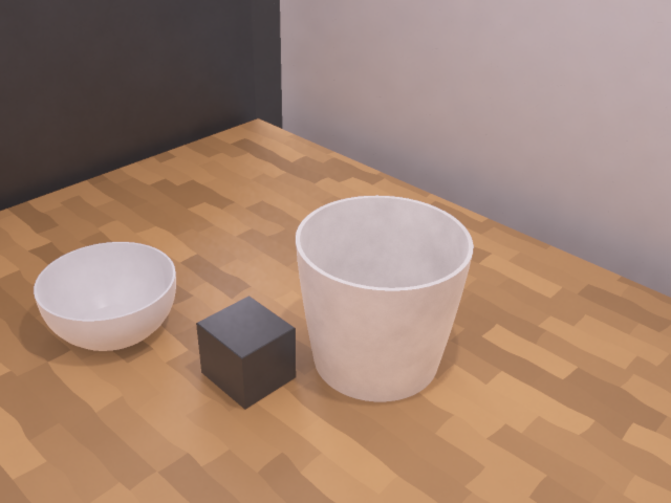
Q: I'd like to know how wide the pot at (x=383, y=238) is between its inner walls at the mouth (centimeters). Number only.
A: 16
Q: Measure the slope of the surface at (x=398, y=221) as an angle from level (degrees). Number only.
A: 85
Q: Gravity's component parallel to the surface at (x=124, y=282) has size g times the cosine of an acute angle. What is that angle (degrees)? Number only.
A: 36
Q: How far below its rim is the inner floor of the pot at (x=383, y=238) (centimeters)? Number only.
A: 14
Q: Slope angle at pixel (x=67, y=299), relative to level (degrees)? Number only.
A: 56
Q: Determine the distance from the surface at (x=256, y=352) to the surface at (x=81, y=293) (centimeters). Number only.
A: 26
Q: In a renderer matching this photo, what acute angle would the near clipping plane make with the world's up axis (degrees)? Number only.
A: 33
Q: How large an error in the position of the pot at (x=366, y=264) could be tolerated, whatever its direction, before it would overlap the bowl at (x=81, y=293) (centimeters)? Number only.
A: 14
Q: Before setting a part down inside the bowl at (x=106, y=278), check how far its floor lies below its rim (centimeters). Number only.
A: 6
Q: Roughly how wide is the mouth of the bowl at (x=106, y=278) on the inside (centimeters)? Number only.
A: 14
